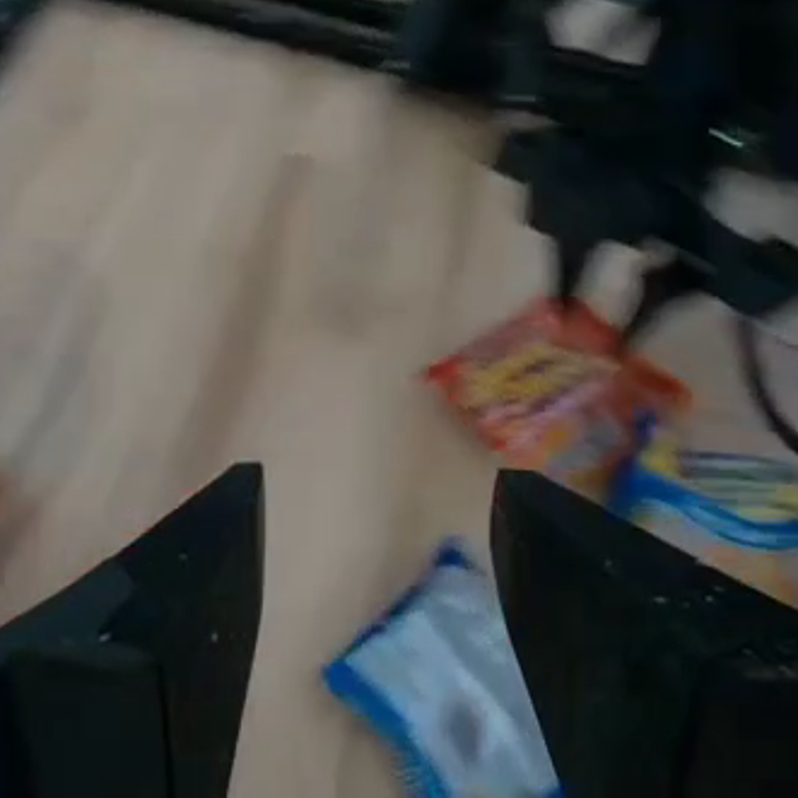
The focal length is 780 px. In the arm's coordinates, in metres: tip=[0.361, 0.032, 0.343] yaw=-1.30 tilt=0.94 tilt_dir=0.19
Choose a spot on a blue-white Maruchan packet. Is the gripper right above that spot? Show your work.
Blue-white Maruchan packet: pixel (423, 676)
Going straight down, the gripper lands at: (267, 783)
Error right in the picture ≈ 0.075 m
Error up in the picture ≈ 0.045 m
Picture right, in the arm's axes = (cos(yaw), sin(yaw)) = (cos(-1.30), sin(-1.30)) = (0.267, -0.964)
Picture up, in the arm's axes = (-sin(yaw), cos(yaw)) = (0.964, 0.267)
Move = error right × picture right + error up × picture up = 0.075 × (0.267, -0.964) + 0.045 × (0.964, 0.267) = (0.063, -0.060) m
New position = tip + move = (0.361, 0.032) + (0.063, -0.060) = (0.424, -0.028) m
Distance to move = √(0.063² + (-0.060)²) = 0.087 m
Lined up (within 0.02 m)? 0.087 ≥ 0.02, so no
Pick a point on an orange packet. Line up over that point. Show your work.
Orange packet: pixel (536, 384)
Going straight down, the gripper lands at: (267, 783)
Error right in the picture ≈ 0.168 m
Error up in the picture ≈ 0.234 m
Picture right, in the arm's axes = (cos(yaw), sin(yaw)) = (cos(-1.30), sin(-1.30)) = (0.267, -0.964)
Picture up, in the arm's axes = (-sin(yaw), cos(yaw)) = (0.964, 0.267)
Move = error right × picture right + error up × picture up = 0.168 × (0.267, -0.964) + 0.234 × (0.964, 0.267) = (0.270, -0.099) m
New position = tip + move = (0.361, 0.032) + (0.270, -0.099) = (0.631, -0.067) m
Distance to move = √(0.270² + (-0.099)²) = 0.288 m
Lined up before the move (within 0.02 m)? 0.288 ≥ 0.02, so no
